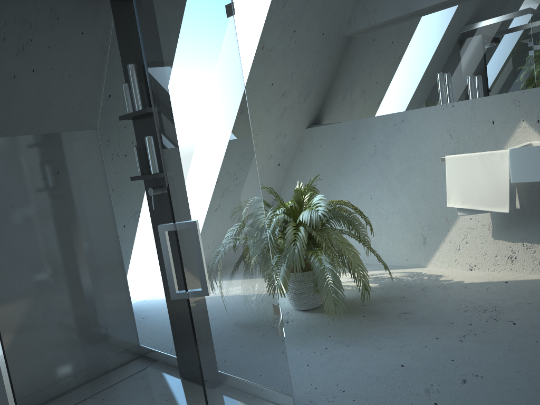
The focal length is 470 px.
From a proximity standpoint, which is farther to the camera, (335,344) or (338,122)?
(338,122)

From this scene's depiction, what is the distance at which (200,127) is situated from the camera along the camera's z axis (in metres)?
1.14

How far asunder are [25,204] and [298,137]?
8.00ft

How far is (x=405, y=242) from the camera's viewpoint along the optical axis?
3.75 meters

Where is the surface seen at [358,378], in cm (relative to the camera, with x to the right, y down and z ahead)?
(41, 82, 216)

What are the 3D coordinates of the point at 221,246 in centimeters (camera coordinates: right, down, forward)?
(-12, 11, 118)

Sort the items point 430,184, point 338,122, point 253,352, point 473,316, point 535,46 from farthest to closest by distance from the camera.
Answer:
1. point 338,122
2. point 430,184
3. point 535,46
4. point 473,316
5. point 253,352

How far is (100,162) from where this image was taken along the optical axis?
2686 millimetres

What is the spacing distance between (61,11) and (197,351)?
1902mm

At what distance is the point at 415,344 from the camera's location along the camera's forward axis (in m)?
2.41

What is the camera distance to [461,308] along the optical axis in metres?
2.78

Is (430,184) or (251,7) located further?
(430,184)

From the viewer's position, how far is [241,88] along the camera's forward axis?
1752 millimetres

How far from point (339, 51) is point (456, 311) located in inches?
89.1

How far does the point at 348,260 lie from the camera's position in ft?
9.54

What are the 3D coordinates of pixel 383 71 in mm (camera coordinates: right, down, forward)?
(906, -1044, 3727)

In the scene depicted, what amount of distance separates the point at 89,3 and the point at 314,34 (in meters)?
1.79

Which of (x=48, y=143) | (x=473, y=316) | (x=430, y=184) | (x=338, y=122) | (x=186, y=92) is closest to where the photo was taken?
(x=186, y=92)

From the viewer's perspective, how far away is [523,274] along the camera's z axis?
3.19 meters

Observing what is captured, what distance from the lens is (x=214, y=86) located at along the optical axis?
134cm

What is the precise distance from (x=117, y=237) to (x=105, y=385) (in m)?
0.82

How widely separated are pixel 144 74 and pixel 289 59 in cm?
159
